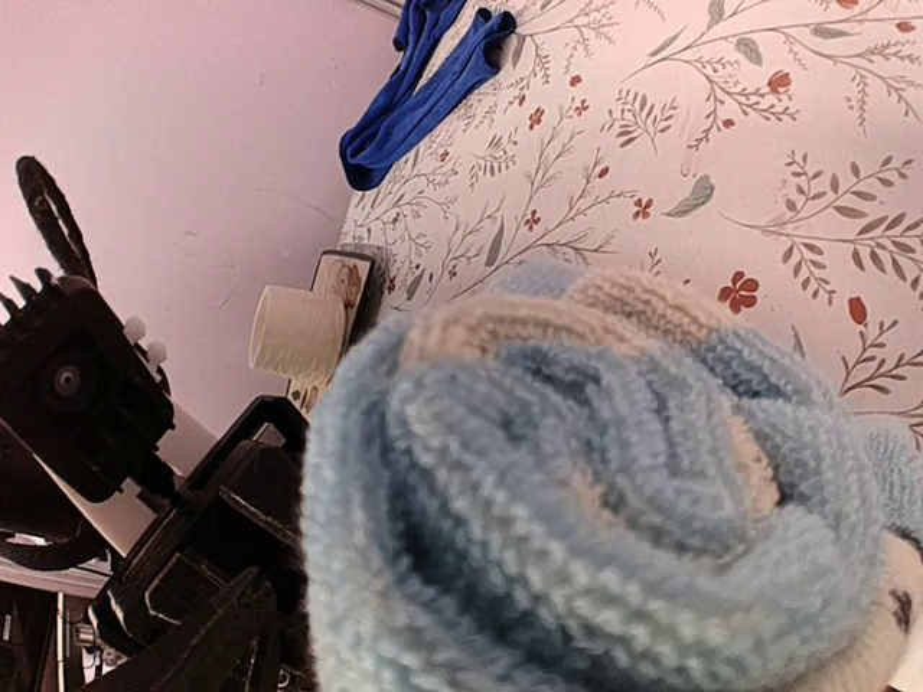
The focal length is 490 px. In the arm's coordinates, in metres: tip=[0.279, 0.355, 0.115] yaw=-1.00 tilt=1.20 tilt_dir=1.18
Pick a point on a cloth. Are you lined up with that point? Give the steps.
Cloth: pixel (694, 539)
Where the gripper would land, going straight down: (719, 555)
Error right in the image: about 0.021 m (measured parallel to the ground, though from here the point appears left of the landing spot)
Error up in the image: about 0.007 m
Image right, in the arm's axes = (cos(yaw), sin(yaw)) = (cos(-1.00), sin(-1.00)) = (0.540, -0.841)
Image up, in the arm's axes = (-sin(yaw), cos(yaw)) = (0.841, 0.540)
Move = error right * image right + error up * image up = 0.021 * (0.540, -0.841) + 0.007 * (0.841, 0.540) = (0.017, -0.014) m
Target = tip + move = (0.279, 0.355) + (0.017, -0.014) = (0.296, 0.341) m
Distance to move = sqrt(0.017^2 + (-0.014)^2) = 0.022 m
Lined up (within 0.02 m)? 0.022 >= 0.02, so no
